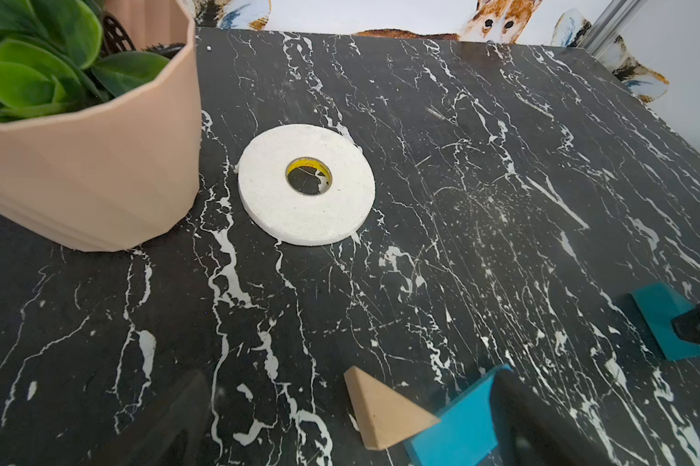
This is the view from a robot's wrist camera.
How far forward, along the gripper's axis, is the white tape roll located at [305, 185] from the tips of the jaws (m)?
Approximately 0.197 m.

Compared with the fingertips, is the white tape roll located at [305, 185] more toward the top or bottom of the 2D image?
The white tape roll located at [305, 185] is nearer the top of the 2D image than the fingertips.

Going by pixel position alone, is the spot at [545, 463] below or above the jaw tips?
The spot at [545, 463] appears below the jaw tips in the shot.

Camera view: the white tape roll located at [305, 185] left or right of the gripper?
I'm going with left.

